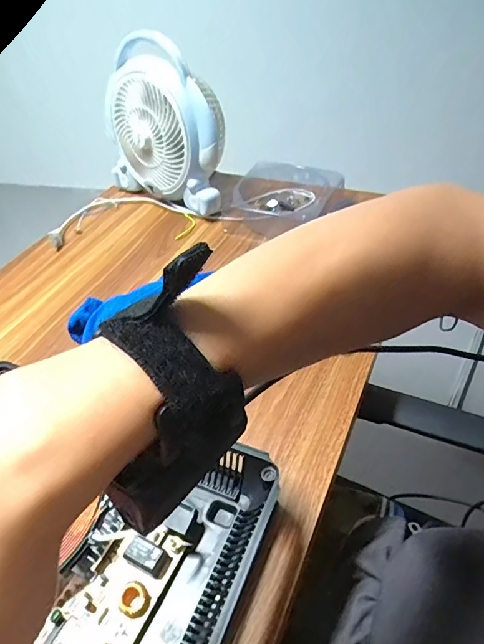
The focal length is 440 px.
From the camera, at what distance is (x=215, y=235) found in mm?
739

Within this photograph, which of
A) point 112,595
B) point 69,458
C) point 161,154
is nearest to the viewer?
point 69,458

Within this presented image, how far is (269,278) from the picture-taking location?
0.177m

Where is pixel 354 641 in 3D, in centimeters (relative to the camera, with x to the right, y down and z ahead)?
(9.5, 27.1, 37.2)

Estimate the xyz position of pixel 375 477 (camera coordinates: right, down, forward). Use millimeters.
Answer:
(201, 235, 662)

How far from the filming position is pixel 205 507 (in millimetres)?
385

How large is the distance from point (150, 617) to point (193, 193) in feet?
2.060

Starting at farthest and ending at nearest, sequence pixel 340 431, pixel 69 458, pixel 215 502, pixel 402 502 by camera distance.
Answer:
pixel 402 502 > pixel 340 431 > pixel 215 502 > pixel 69 458

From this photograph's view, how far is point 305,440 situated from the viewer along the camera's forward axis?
1.455 feet

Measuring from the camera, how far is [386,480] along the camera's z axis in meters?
0.655

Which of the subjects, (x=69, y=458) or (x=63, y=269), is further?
(x=63, y=269)

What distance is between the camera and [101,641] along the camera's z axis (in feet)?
1.017

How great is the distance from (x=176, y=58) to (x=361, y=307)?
65.5cm

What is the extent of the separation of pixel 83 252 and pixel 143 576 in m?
0.522

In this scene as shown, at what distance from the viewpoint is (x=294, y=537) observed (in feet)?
1.234

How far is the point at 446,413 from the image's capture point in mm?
548

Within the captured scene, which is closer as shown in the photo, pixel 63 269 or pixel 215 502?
pixel 215 502

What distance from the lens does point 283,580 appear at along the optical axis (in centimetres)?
35.8

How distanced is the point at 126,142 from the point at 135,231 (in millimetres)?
189

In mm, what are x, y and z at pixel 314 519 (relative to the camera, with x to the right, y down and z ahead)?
(64, 174, 387)

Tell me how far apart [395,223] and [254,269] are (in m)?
0.071

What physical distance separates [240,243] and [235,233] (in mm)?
30

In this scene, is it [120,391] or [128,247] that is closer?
[120,391]
